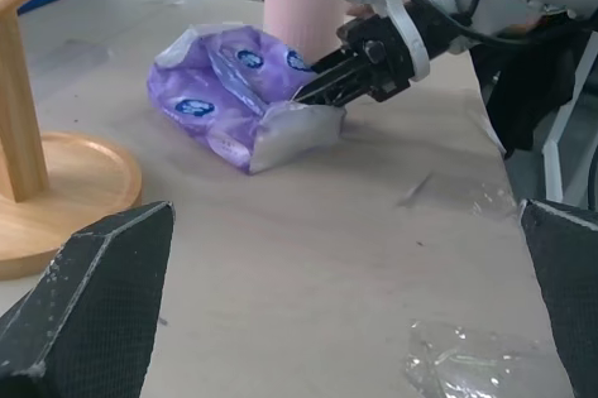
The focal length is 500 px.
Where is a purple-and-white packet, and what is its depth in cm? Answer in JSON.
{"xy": [229, 78], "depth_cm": 34.6}
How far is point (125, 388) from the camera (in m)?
0.07
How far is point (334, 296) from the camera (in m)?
0.24
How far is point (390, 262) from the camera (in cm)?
26.3
